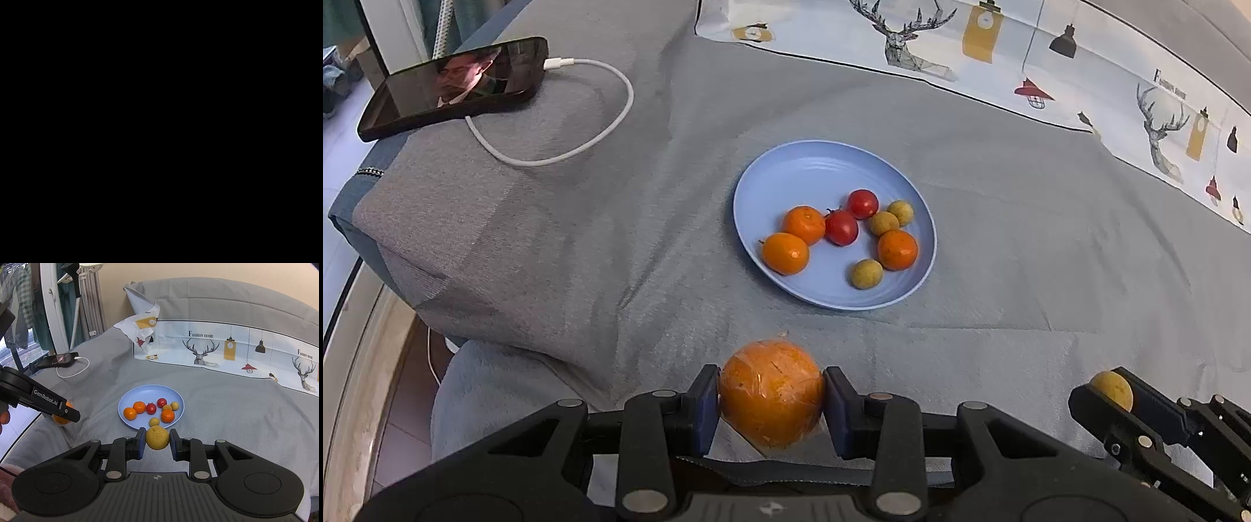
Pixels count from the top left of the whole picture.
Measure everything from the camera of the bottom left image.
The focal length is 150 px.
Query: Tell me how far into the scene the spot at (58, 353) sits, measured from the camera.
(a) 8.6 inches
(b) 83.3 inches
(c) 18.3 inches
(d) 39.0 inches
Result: d
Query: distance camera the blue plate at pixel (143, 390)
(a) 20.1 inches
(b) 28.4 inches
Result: a
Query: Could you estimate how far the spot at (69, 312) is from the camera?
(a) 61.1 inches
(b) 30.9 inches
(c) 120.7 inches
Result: b
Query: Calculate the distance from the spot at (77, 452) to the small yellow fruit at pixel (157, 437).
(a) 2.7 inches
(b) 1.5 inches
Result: a
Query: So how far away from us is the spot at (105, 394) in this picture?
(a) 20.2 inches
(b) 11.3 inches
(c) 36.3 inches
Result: a
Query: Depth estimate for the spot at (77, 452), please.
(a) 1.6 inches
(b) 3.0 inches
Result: b
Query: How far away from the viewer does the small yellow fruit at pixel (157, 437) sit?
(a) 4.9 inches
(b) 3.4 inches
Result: a
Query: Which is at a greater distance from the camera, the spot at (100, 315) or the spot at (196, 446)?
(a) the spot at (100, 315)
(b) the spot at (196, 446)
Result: a
